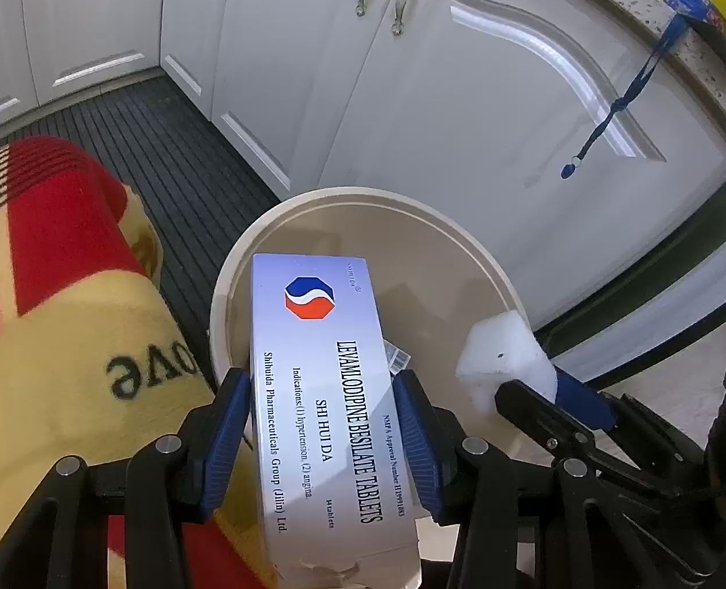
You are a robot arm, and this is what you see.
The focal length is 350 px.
The real-world distance between the spot at pixel [525, 489] and the spot at pixel [288, 28] is approximately 68.6 cm.
The real-world distance between the spot at pixel [606, 163] and the spot at pixel [188, 10] is approximately 102.8 cm.
The real-world distance between the spot at pixel [590, 121] and the spot at pixel [599, 188] is approximately 7.2 cm.
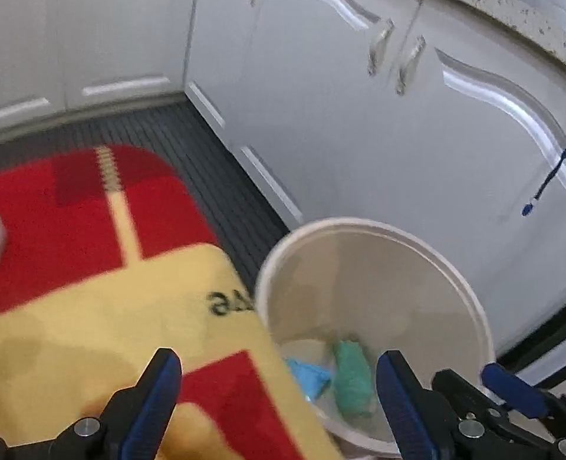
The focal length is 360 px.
The real-world distance between the spot at pixel [109, 86] and the spot at pixel [66, 367] is approximately 127.5 cm.
The real-world distance between the spot at pixel [167, 449] and the spot at pixel [412, 308] is approximately 37.6 cm.
The real-world distance between the spot at pixel [197, 369] and the spot at pixel [99, 95] is approximately 129.1 cm.
